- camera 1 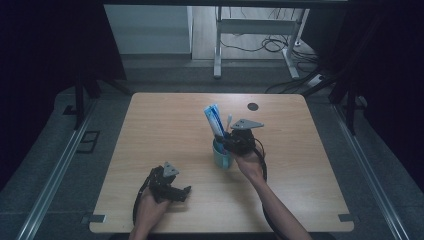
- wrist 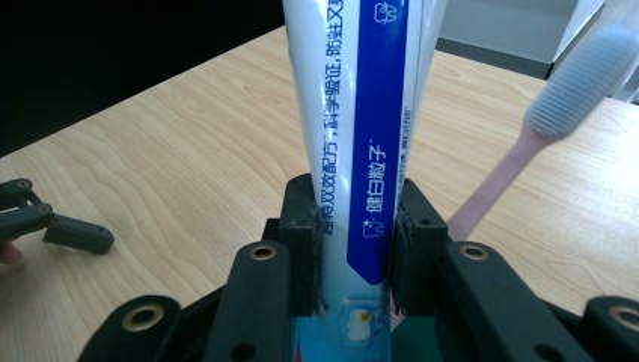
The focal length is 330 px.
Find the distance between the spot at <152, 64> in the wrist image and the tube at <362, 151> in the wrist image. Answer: 24.9 inches
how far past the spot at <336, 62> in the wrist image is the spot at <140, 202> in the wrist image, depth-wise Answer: 8.2 inches
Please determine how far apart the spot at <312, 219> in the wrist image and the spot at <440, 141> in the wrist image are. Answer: 9.7 inches
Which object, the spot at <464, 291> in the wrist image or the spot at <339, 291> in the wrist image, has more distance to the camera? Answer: the spot at <339, 291> in the wrist image
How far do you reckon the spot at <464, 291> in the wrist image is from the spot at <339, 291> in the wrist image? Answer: 1.3 inches
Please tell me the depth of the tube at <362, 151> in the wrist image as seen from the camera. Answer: 2.9 inches
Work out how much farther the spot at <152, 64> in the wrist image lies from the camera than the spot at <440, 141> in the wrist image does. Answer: 11.6 inches
